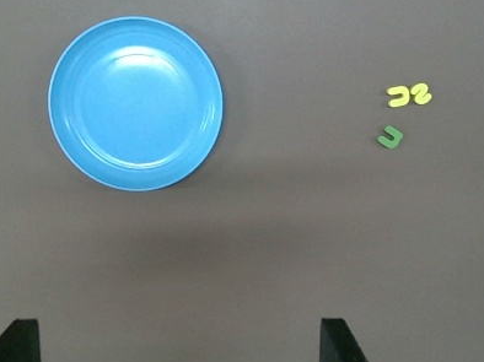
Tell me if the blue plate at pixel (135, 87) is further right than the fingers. no
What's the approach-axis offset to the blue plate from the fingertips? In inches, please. 15.7 inches
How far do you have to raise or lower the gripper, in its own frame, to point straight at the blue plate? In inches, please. up 3.9 inches
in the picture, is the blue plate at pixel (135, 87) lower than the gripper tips no
